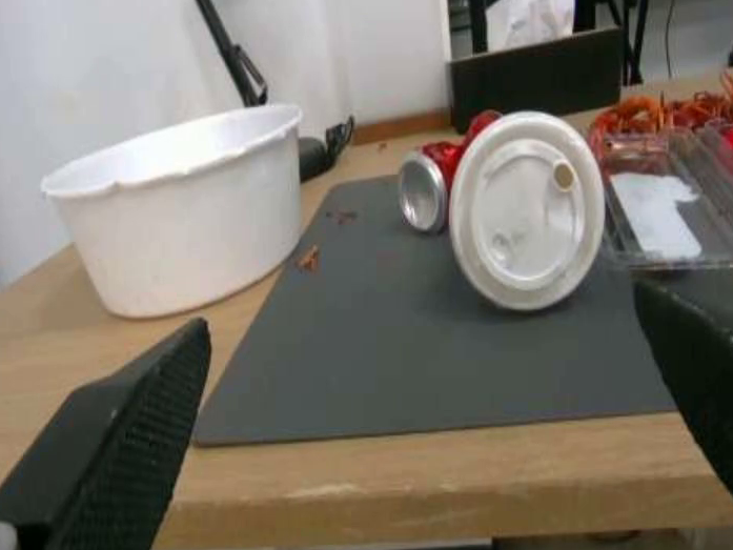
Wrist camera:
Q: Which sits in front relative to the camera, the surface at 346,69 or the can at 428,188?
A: The can at 428,188.
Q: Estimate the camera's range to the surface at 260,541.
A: Approximately 0.245 m.
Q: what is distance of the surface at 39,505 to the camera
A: Approximately 0.070 m.
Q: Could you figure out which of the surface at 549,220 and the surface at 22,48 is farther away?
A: The surface at 22,48.
